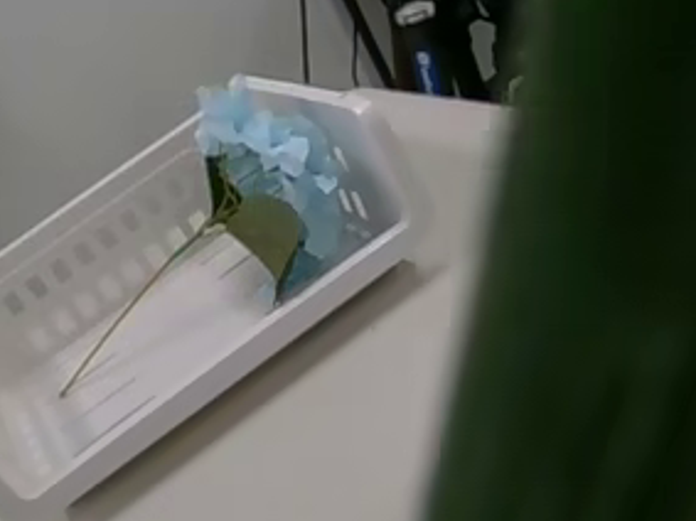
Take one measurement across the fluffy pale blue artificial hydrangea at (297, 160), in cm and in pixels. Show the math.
Physical size ≈ 7.3 cm
Endpoints: (245, 192), (327, 143)
Size in pixels = √((327 - 245)² + (192 - 143)²) = 96 px
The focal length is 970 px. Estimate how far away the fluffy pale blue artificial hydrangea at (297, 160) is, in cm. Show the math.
Distance from the camera = focal length · physical size / size in pixels = 970 · 7.3 / 96 = 73.8 cm
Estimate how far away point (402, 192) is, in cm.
67.5
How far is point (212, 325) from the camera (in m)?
0.771
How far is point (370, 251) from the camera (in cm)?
66.4
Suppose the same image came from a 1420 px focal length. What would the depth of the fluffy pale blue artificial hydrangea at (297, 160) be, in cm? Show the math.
Distance from the camera = focal length · physical size / size in pixels = 1420 · 7.3 / 96 = 108.0 cm
